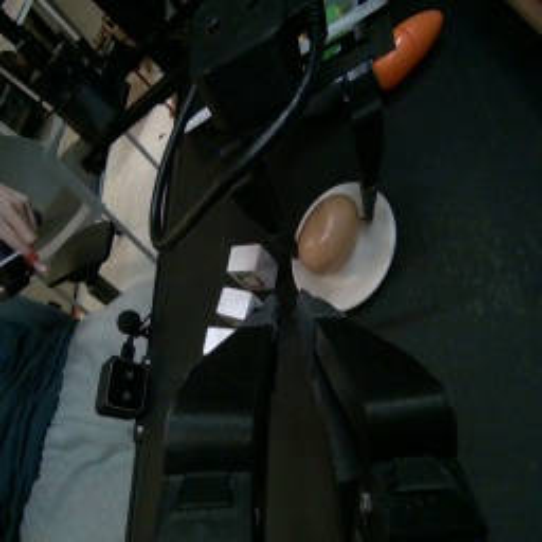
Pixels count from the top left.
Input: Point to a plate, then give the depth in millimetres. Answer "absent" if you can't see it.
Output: <365, 265>, 287 millimeters
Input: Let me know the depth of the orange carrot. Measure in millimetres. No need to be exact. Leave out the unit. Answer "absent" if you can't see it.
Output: 316
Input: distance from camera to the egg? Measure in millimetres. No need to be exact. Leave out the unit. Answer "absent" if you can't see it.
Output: 270
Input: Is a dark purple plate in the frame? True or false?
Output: false
